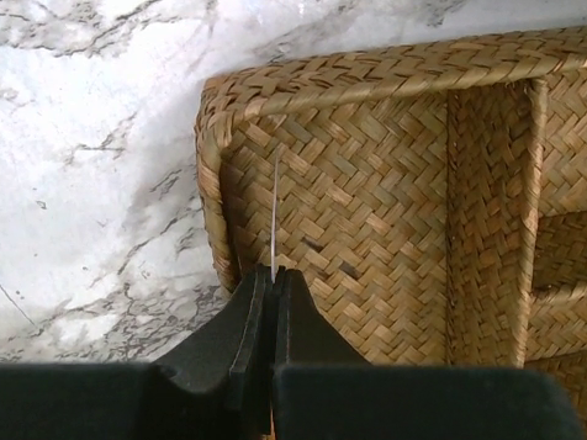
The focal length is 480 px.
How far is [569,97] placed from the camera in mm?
205

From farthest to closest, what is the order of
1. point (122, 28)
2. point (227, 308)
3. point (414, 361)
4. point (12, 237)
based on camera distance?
point (414, 361) > point (12, 237) > point (122, 28) > point (227, 308)

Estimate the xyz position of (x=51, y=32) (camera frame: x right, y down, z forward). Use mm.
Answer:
(-85, -66, 169)

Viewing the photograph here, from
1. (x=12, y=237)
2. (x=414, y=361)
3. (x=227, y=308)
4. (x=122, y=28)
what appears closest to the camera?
(x=227, y=308)

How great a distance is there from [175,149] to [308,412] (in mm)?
172

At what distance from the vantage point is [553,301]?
169 millimetres

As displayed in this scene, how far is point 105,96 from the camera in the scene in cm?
18.0

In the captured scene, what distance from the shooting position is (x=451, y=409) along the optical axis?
3.1cm

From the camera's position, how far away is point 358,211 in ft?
0.692

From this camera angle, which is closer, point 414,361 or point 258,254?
point 258,254

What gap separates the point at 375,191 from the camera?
208mm

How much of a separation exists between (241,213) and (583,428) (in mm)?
182

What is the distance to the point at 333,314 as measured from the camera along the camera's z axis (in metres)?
0.230

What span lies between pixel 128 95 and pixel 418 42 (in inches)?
4.47

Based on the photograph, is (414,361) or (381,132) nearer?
(381,132)

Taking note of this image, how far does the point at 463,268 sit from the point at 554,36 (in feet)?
0.314

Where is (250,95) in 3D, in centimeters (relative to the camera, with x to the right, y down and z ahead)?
(-1.2, -3.6, 14.1)

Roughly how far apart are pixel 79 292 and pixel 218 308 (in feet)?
0.198

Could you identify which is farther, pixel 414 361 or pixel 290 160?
pixel 414 361

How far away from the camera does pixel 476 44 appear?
0.169 meters

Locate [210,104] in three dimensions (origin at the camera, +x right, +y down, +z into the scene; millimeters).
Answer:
(-25, -35, 145)

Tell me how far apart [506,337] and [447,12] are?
12.6cm

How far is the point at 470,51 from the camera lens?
0.160 meters
